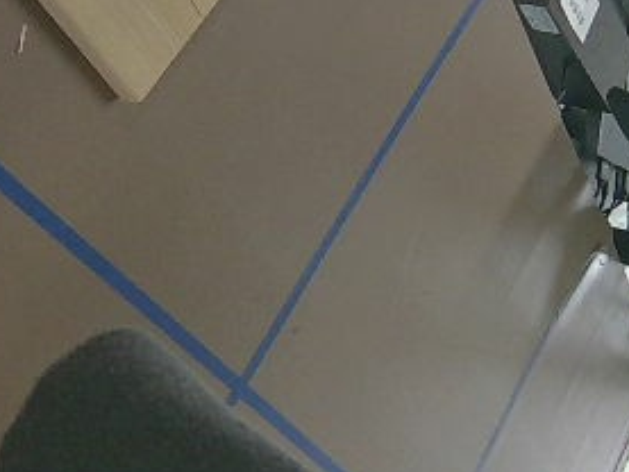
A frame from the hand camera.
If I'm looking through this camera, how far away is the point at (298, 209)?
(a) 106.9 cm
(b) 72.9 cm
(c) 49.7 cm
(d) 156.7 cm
(b) 72.9 cm
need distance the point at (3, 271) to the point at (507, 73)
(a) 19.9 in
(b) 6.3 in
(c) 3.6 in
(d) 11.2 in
(a) 19.9 in
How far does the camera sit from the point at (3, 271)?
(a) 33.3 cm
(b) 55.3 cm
(b) 55.3 cm
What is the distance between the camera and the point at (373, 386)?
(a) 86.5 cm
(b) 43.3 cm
(a) 86.5 cm
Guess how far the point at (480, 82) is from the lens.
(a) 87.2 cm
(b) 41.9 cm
(a) 87.2 cm
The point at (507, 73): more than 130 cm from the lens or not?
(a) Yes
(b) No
(b) No
